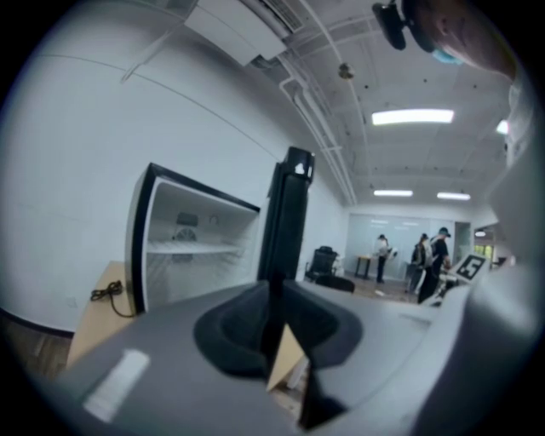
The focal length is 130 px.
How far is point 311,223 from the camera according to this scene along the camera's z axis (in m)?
2.689

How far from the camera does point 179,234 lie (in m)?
0.415

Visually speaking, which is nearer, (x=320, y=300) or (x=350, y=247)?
(x=320, y=300)

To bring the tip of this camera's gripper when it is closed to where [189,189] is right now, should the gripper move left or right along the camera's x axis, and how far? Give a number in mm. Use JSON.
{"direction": "left", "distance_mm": 201}

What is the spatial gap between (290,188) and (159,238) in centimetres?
48.2

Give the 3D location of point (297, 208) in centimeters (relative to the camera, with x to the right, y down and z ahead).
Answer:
(2.1, -0.9, 11.2)

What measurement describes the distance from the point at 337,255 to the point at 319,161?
7.684 feet

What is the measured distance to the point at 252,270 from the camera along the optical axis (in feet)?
1.639

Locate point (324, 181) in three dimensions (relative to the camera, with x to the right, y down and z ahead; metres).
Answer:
(1.341, -0.988, 3.230)

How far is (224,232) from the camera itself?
591mm

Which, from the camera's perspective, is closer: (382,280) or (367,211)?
(382,280)

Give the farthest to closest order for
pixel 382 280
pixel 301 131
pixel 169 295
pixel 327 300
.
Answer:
pixel 382 280 → pixel 301 131 → pixel 169 295 → pixel 327 300

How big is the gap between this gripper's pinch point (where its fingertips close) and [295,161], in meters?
0.108

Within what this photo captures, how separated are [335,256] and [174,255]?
2.945m

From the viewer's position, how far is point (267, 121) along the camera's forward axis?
1538mm

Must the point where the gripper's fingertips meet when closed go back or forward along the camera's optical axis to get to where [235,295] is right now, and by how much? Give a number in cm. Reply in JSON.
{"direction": "back", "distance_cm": 3.4}

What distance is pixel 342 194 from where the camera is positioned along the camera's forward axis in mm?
5043

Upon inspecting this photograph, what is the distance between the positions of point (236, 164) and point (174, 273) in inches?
44.47

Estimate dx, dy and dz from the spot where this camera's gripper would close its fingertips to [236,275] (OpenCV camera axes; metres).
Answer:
(-0.174, 0.199, 0.417)

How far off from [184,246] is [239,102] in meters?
1.659

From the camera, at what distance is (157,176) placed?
19.6cm

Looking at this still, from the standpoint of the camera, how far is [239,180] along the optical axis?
1.274 m

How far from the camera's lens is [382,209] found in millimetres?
4168

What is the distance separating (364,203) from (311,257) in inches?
154.21

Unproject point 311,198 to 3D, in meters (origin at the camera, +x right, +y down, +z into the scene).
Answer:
(0.791, -0.420, 2.637)

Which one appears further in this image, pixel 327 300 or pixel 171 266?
pixel 171 266

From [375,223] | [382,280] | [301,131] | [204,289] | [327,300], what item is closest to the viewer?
[327,300]
